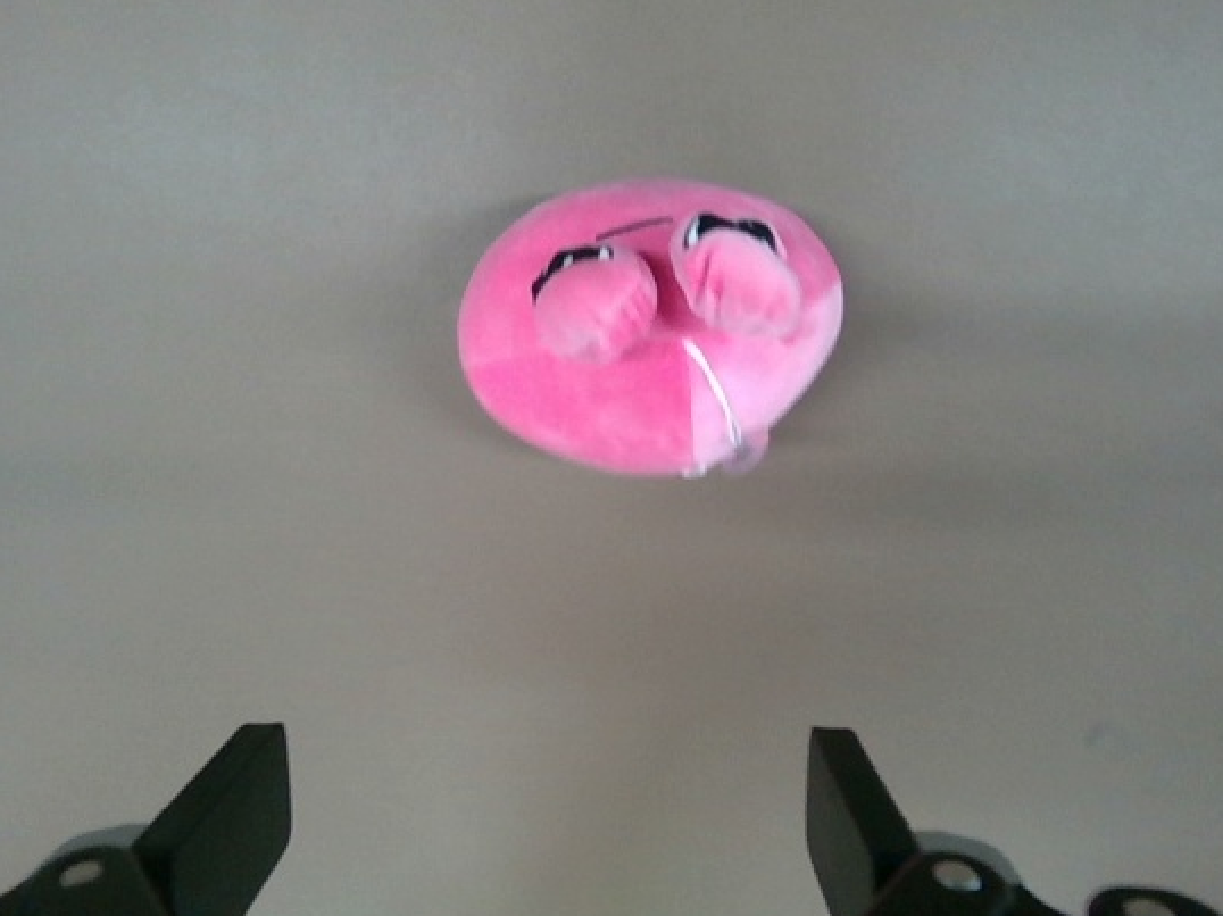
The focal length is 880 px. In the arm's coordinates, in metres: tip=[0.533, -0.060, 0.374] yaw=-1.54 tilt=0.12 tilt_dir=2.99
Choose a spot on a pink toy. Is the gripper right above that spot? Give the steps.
Pink toy: at (649, 321)
Where the gripper would land: (594, 454)
Offset right in the image ~ 0.025 m
Offset up in the image ~ 0.071 m
Image right, in the arm's axes = (cos(yaw), sin(yaw)) = (cos(-1.54), sin(-1.54)) = (0.031, -1.000)
Image up, in the arm's axes = (-sin(yaw), cos(yaw)) = (1.000, 0.031)
Move = offset right * image right + offset up * image up = 0.025 * (0.031, -1.000) + 0.071 * (1.000, 0.031) = (0.072, -0.023) m
New position = tip + move = (0.533, -0.060) + (0.072, -0.023) = (0.605, -0.083) m
Distance to move = sqrt(0.072**2 + (-0.023)**2) = 0.076 m
Lined up (within 0.02 m)? 0.076 >= 0.02, so no
